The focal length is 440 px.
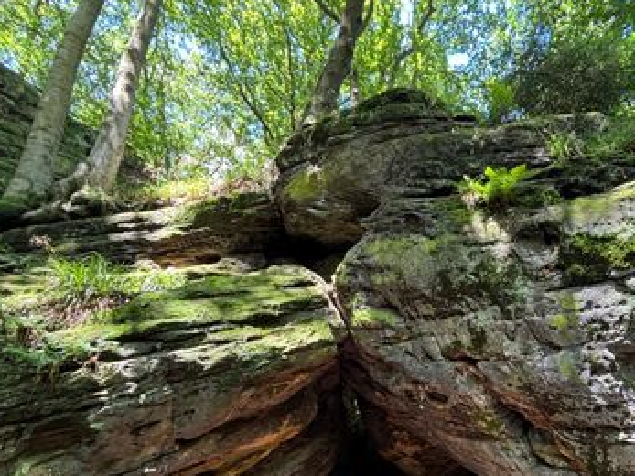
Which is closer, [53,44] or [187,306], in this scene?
[187,306]

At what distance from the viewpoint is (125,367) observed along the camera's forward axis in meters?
5.00

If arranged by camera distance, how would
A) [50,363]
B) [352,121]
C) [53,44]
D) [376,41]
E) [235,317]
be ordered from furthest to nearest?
[53,44] > [376,41] > [352,121] > [235,317] > [50,363]

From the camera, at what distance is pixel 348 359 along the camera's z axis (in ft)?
21.9

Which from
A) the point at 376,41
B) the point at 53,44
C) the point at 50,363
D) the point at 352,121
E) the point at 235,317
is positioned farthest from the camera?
the point at 53,44

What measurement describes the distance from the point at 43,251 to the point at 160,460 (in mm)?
4043

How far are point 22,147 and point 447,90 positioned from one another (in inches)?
518

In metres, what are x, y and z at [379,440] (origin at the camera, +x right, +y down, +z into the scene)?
(1.10, 3.58, 7.30)

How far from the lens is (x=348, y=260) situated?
626cm

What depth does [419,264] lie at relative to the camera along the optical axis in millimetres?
5633

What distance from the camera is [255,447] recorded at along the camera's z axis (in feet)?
19.2

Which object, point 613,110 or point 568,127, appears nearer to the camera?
point 568,127

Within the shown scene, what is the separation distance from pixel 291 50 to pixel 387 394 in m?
14.9

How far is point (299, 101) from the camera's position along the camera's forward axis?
60.9ft

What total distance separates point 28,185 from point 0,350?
4.62 metres

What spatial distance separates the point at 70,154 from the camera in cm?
1198

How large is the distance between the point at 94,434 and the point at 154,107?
17.3 m

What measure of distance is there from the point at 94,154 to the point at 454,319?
7461mm

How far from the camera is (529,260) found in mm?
5016

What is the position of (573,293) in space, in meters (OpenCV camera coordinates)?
(2.97, 0.63, 4.60)

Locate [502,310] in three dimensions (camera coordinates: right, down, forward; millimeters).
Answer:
(2248, 872, 4953)

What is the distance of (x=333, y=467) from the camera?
7609 mm

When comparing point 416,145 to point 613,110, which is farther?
point 613,110
